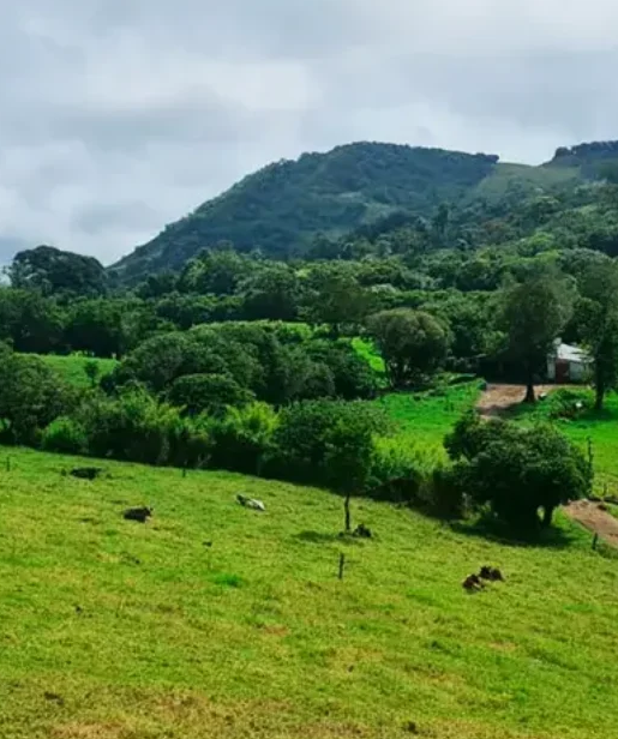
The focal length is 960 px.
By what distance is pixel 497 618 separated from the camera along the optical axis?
32.1 m

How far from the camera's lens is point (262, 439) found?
63.2 m

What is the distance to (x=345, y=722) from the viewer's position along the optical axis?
2174 centimetres

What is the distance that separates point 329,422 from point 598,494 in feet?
55.1

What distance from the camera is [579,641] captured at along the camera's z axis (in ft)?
101

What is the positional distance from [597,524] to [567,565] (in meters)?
9.46

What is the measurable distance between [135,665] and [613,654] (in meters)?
14.9

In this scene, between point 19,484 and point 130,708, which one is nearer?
point 130,708

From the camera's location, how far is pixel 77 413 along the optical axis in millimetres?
68667

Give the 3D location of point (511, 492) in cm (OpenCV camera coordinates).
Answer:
(1066, 647, 5096)

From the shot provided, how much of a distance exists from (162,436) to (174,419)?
4.51ft

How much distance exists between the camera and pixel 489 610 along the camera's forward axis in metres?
33.1

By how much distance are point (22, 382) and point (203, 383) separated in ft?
42.7

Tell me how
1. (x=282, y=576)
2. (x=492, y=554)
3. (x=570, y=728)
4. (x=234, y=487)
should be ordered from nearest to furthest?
(x=570, y=728), (x=282, y=576), (x=492, y=554), (x=234, y=487)

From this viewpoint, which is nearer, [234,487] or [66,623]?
[66,623]

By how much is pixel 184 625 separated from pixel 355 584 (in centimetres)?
882

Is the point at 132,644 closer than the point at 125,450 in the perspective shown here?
Yes

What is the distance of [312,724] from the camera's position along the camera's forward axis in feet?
70.3

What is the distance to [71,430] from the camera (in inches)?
2636

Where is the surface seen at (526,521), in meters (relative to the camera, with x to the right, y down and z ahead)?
(11.56, 8.08, 51.64)

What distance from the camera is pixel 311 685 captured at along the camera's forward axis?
23888mm

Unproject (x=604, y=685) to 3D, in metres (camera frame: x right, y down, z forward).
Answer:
(8.16, 8.75, 27.01)

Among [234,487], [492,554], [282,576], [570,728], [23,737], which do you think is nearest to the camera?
[23,737]
